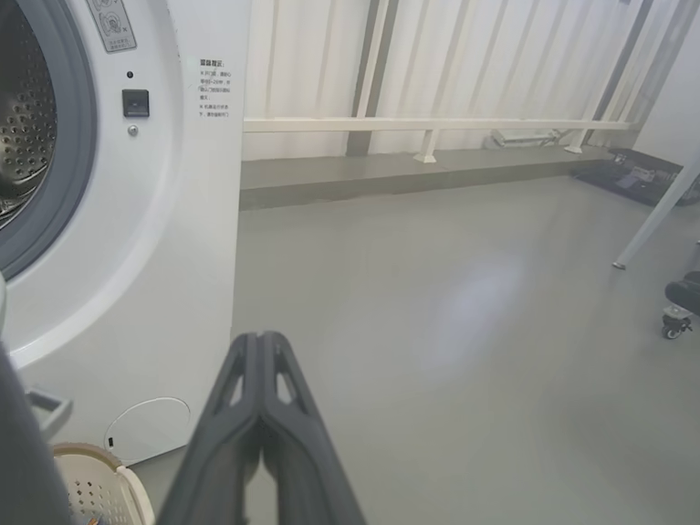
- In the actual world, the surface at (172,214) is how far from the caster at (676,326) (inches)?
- A straight line from the surface at (172,214) to the caster at (676,326) would be 43.9 in long.
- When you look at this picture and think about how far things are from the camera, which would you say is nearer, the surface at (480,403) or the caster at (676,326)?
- Of the surface at (480,403) and the caster at (676,326), the shallower in depth is the surface at (480,403).
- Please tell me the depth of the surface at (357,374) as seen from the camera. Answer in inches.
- In camera coordinates, the surface at (357,374) has a depth of 31.0 in.
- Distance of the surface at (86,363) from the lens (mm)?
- The surface at (86,363) sits 414 mm from the camera.
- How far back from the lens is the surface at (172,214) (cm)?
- From the viewpoint of this photo, the surface at (172,214) is 39.9 cm away.
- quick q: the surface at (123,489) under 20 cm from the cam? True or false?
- false
